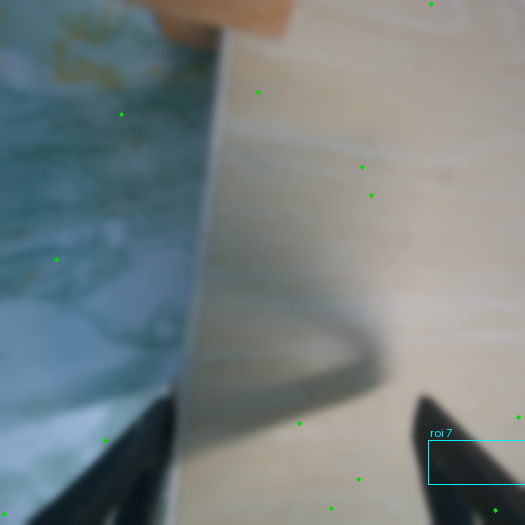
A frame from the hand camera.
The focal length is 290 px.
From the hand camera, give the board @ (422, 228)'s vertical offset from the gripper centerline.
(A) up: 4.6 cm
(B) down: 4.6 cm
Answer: (A)
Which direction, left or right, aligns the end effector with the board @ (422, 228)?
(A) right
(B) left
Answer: (A)
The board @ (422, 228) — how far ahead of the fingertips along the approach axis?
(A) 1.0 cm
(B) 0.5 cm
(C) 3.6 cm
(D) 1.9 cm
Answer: (C)
